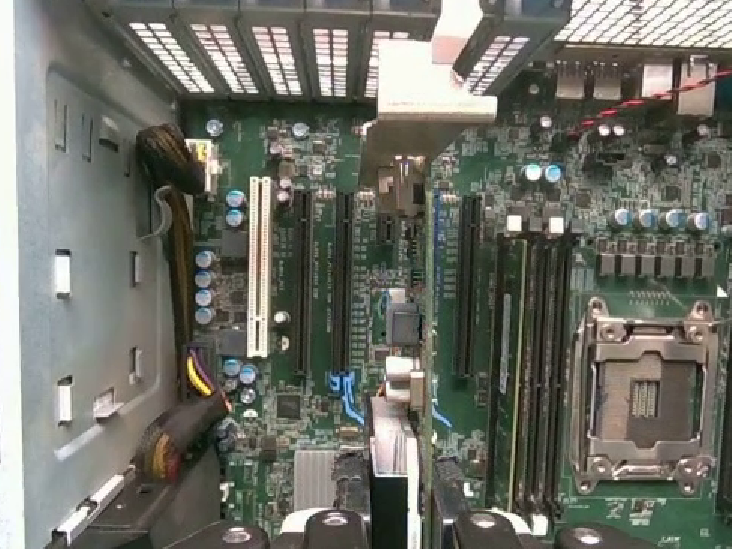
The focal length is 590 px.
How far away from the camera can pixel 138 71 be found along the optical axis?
233mm

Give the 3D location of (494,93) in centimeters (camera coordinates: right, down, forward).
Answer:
(5.8, -8.2, 27.2)

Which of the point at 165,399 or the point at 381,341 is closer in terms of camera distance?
the point at 165,399

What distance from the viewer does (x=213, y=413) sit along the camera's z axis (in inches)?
9.45

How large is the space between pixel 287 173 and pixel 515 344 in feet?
0.460

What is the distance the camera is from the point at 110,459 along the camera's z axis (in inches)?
8.13

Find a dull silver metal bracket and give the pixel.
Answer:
(432, 95)

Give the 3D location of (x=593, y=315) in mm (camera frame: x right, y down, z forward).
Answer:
(115, 21, 297)

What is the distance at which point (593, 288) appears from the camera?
0.978ft

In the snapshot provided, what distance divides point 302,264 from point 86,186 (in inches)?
4.67

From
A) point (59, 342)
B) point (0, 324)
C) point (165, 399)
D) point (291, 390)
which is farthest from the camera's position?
point (291, 390)

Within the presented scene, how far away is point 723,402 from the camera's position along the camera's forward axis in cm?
30.3

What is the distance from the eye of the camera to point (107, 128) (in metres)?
0.204

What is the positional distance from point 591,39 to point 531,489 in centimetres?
21.4

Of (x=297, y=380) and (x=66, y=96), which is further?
(x=297, y=380)

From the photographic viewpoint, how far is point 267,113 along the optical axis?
0.953ft

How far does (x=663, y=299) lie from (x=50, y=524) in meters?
0.284

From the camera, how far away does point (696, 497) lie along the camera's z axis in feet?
0.996
